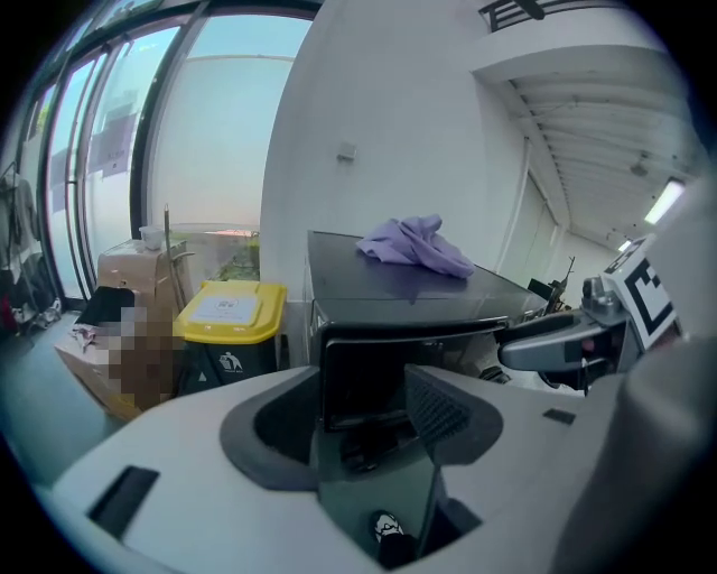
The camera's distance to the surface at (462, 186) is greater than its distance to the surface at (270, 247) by 27.7cm.
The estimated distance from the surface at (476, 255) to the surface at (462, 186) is 69.2cm.
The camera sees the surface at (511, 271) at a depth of 229.4cm.
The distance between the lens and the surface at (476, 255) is 143.0cm.
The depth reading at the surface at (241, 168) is 73.7cm.
